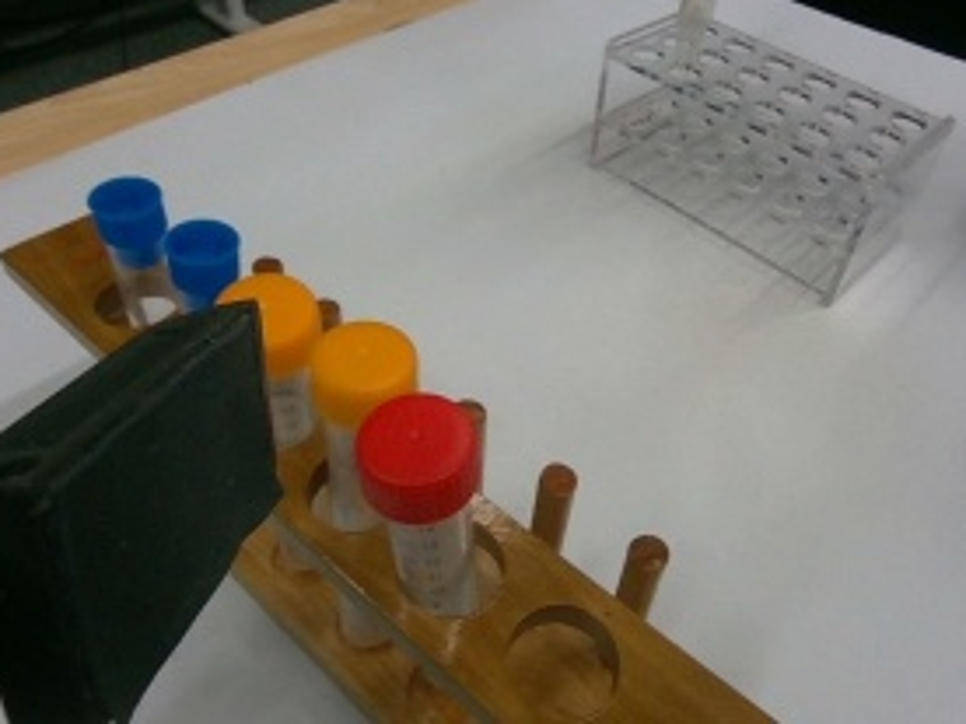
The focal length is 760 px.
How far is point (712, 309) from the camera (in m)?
0.352
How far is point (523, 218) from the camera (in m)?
0.389
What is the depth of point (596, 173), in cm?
42.4
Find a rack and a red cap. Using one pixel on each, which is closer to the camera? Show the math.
Rack: at (771, 148), depth ≈ 34.3 cm
Red cap: at (418, 456), depth ≈ 12.9 cm
Compare the depths: 12.9 < 34.3
Closer: red cap
